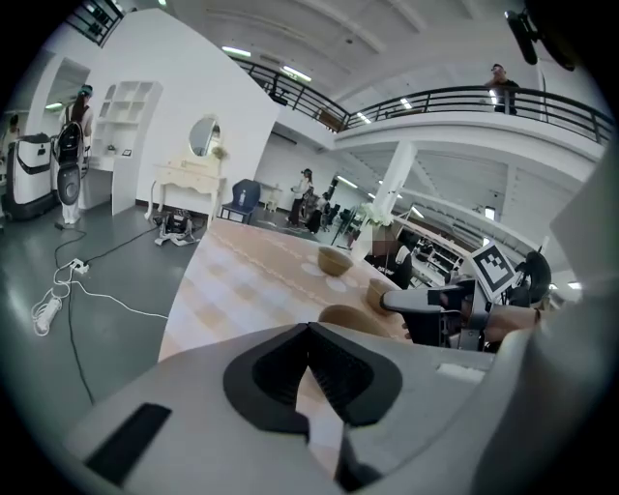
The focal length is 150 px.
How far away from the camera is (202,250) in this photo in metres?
0.266

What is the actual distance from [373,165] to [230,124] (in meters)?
3.855

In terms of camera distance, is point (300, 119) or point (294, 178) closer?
point (300, 119)

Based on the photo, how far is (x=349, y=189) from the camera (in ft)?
16.747

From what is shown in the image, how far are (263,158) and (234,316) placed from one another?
4713 millimetres

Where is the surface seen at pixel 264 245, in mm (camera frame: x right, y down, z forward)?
(-125, -11, 421)

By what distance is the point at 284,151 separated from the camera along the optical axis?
3922 mm

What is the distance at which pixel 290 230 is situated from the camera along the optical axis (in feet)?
11.221

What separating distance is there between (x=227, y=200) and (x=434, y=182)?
4.424 metres

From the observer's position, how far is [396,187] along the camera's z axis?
6.196 feet

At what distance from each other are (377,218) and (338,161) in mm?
5068

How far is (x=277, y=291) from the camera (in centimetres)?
25.7

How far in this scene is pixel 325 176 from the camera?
4756 mm

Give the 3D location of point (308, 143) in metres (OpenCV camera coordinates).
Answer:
(0.036, -3.229, 3.917)

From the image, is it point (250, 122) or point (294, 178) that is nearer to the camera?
point (250, 122)

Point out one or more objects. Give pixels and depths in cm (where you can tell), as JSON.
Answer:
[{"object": "white dresser", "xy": [184, 184], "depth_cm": 141.8}, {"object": "railed balcony", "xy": [464, 97]}, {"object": "oval mirror", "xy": [203, 137]}]

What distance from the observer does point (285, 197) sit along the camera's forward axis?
4626mm

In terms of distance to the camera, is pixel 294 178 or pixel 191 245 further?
pixel 294 178
